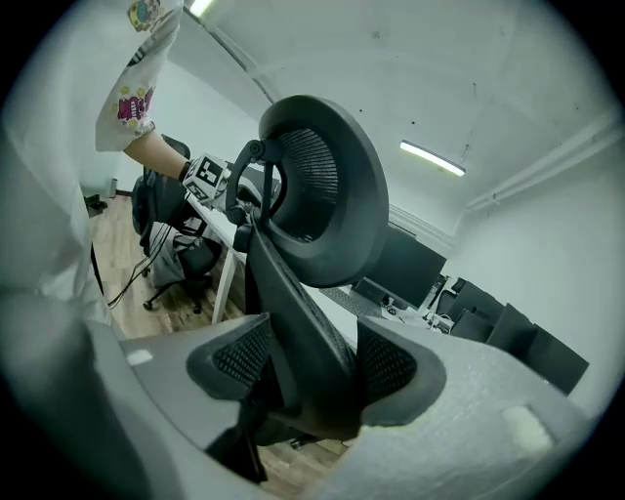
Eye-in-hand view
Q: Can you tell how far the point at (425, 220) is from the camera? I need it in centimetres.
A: around 249.7 cm
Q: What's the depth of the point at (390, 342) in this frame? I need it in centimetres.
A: around 6.6 cm
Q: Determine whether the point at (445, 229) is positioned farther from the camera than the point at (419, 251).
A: yes
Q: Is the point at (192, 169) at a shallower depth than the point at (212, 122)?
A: yes
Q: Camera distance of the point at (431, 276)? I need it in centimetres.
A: around 63.6 cm
